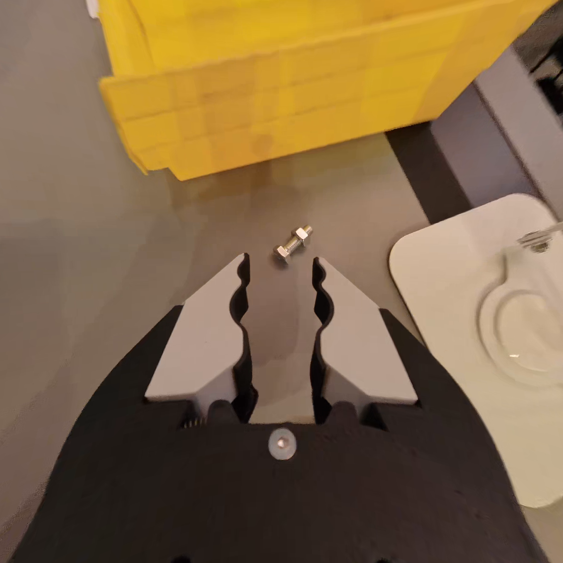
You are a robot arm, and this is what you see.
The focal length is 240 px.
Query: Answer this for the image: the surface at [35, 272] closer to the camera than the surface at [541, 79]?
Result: yes
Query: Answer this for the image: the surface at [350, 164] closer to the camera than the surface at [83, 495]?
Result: no
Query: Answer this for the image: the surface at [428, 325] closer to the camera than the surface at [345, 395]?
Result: no
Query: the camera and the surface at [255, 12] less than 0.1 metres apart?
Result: no
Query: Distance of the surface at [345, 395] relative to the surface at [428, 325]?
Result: 0.169 metres
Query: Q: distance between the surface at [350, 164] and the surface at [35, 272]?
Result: 0.295 metres
